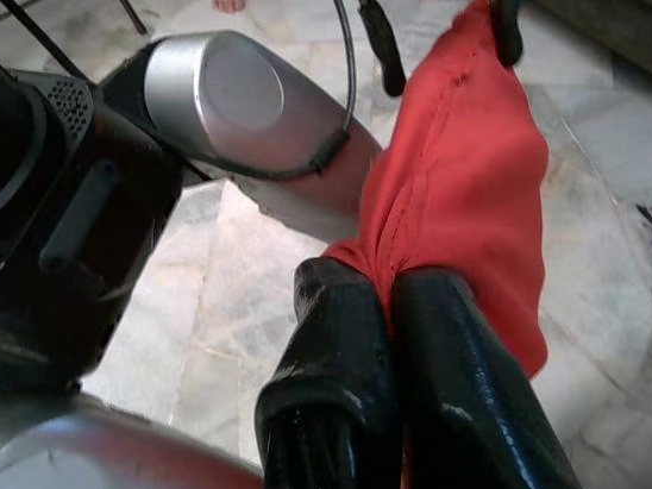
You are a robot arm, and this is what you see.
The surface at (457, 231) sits 9.4 cm from the camera.
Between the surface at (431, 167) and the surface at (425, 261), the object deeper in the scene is the surface at (431, 167).
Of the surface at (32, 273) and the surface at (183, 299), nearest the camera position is the surface at (32, 273).
